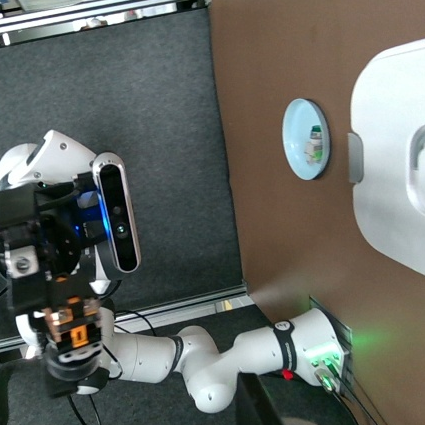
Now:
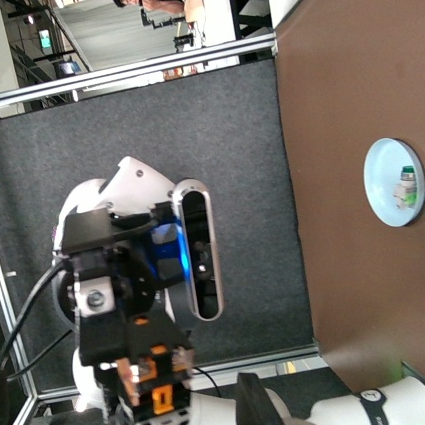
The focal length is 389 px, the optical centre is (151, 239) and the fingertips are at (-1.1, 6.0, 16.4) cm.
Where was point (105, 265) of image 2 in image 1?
[30, 236]
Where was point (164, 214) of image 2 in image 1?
[85, 184]
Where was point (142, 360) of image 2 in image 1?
[61, 308]
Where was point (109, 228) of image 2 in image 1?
[33, 204]
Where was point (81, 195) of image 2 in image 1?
[12, 162]
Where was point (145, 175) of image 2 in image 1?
[68, 147]
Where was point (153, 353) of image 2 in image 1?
[69, 303]
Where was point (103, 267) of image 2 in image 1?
[28, 238]
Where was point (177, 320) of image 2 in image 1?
[105, 272]
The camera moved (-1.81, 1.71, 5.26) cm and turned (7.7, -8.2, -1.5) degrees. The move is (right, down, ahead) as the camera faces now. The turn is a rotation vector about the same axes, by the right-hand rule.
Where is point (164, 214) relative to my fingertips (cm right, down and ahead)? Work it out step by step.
Match in image 1: (85, 184)
Lens distortion: small
Corrected for the turn = (85, 184) rotated by (-7.7, 8.2, 1.5) degrees = (142, 236)
Shift in x = 142 - 164 = -22 px
Pixels from centre = 142 - 151 = -9 px
Depth = (focal length × move right - pixels from centre × move ahead) / shift = (389 × (-1.81) - (-9) × 5.26) / (-22) = (-704.09 - (-47.34)) / (-22) = -656.75 / (-22) = 29.9 cm
Right of the camera = (x - centre x) × depth / focal length = (164 - 151) × 29.9 / 389 = 1.0 cm
Down from the camera = (y - centre y) × depth / focal length = (214 - 239) × 29.9 / 389 = -1.9 cm
From the fingertips = (right, down, depth) - fingertips = (1.0, -1.9, 29.9) - (-1.1, 6.0, 16.4) = (2.1, -7.9, 13.5) cm
Would the fingertips close on that exact spot? no
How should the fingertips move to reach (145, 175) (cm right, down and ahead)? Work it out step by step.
Match in image 1: (68, 147)
Lens distortion: small
Corrected for the turn = (68, 147) rotated by (-7.7, 8.2, 1.5) degrees = (128, 201)
Shift in y = 201 - 175 = 26 px
Pixels from centre = 201 - 239 = -38 px
Depth = (focal length × move down - pixels from centre × move ahead) / shift = (389 × 1.71 - (-38) × 5.26) / 26 = (665.19 - (-199.88)) / 26 = 865.07 / 26 = 33.3 cm
Right of the camera = (x - centre x) × depth / focal length = (145 - 151) × 33.3 / 389 = -0.5 cm
Down from the camera = (y - centre y) × depth / focal length = (175 - 239) × 33.3 / 389 = -5.5 cm
From the fingertips = (right, down, depth) - fingertips = (-0.5, -5.5, 33.3) - (-1.1, 6.0, 16.4) = (0.6, -11.5, 16.9) cm
Would the fingertips close on that exact spot? no
